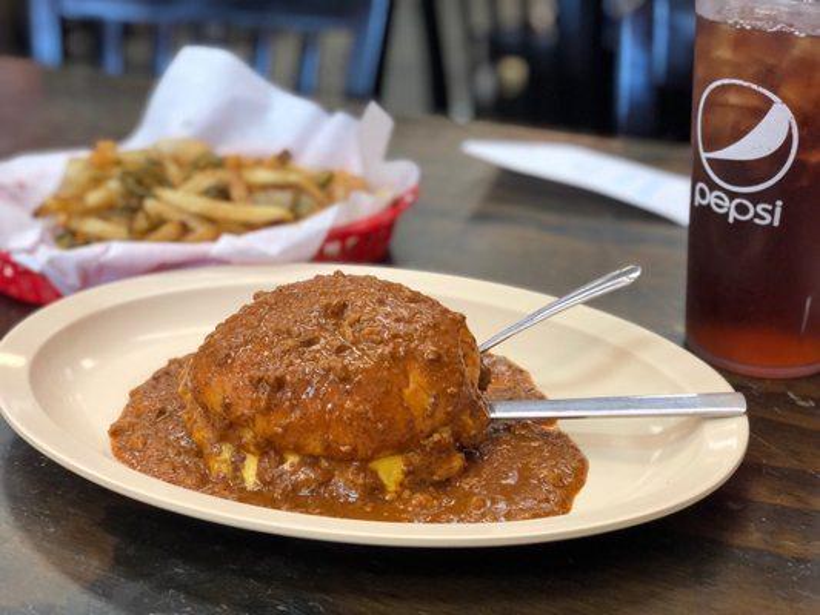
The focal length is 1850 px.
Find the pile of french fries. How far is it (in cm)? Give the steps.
Position in the image: (183, 192)
Edges: (39, 208), (365, 183)
Size in the image = sqrt((365 - 39)^2 + (208 - 183)^2) = 327 px
Real size ≈ 17.6 cm
Distance = focal length * real size / size in the image = 1850 * 17.6 / 327 = 99.6 cm
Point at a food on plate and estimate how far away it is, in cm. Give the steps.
Position in the image: (350, 411)
Edges: (137, 388), (580, 452)
Size in the image = sqrt((580 - 137)^2 + (452 - 388)^2) = 448 px
Real size ≈ 18.4 cm
Distance = focal length * real size / size in the image = 1850 * 18.4 / 448 = 76.0 cm
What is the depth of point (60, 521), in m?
0.750
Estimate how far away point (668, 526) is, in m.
0.755
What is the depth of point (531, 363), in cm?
87.8
